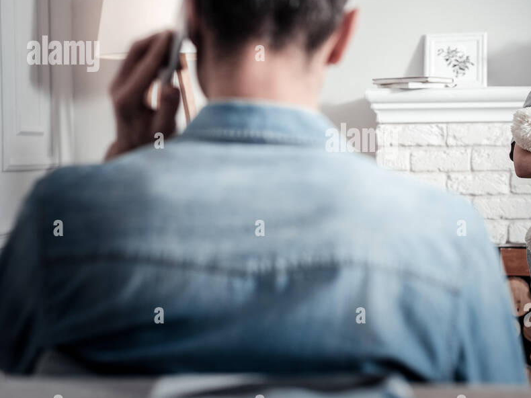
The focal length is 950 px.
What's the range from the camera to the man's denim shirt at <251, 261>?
98.5 cm.
